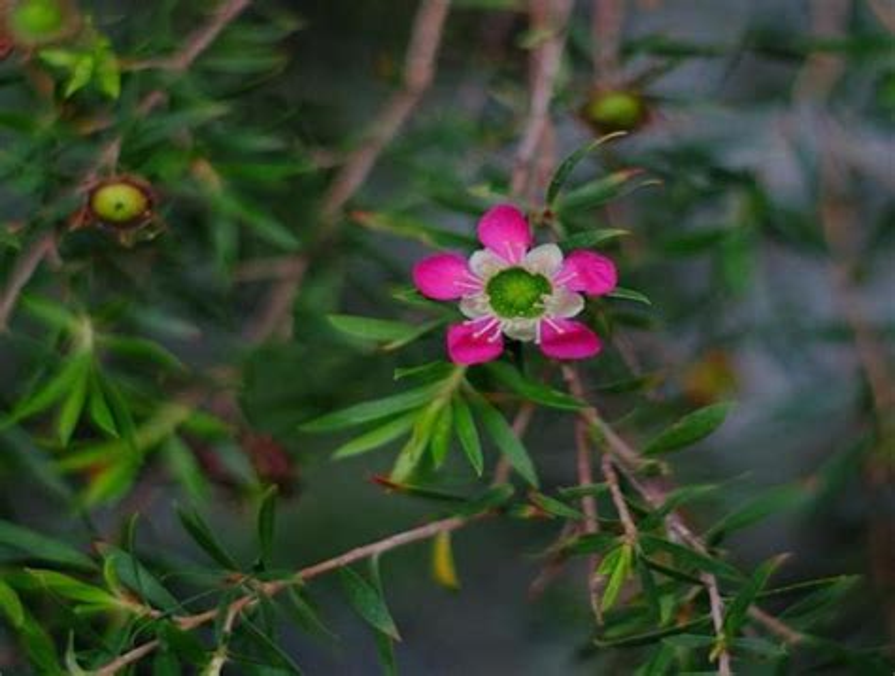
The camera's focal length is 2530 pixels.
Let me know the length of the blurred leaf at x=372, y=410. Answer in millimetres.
About 15 millimetres
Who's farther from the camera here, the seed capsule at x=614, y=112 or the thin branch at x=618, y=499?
The seed capsule
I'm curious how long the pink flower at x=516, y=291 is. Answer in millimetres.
About 20 millimetres
